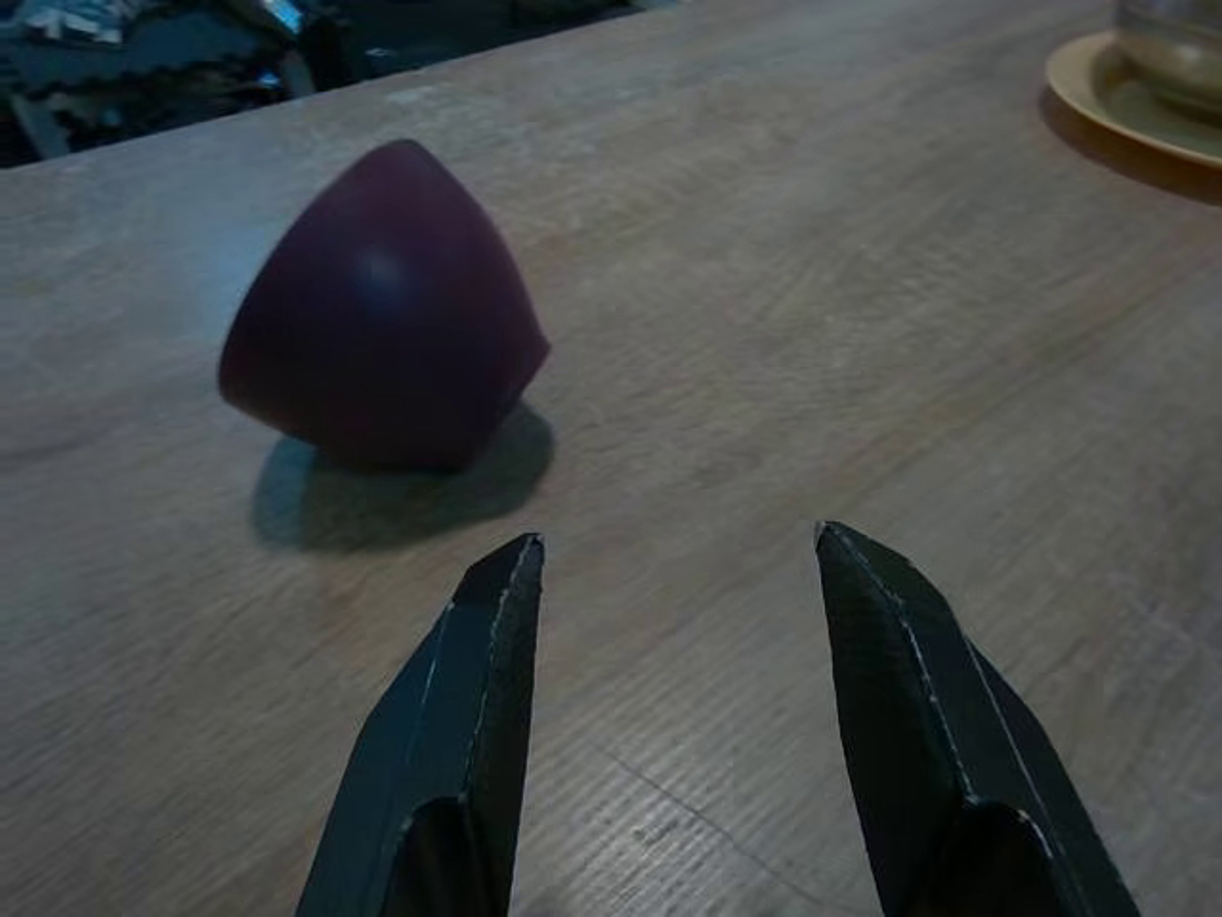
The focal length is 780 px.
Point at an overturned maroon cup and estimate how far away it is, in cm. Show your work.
Position in the image: (382, 308)
Edge pixels: (279, 243), (515, 405)
Apparent span = sqrt((515 - 279)**2 + (405 - 243)**2) = 286 px
True span ~ 7.0 cm
Distance = focal length * true span / apparent span = 780 * 7.0 / 286 = 19.1 cm
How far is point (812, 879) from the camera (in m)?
0.155
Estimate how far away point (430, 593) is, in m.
0.201
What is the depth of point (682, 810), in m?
0.164
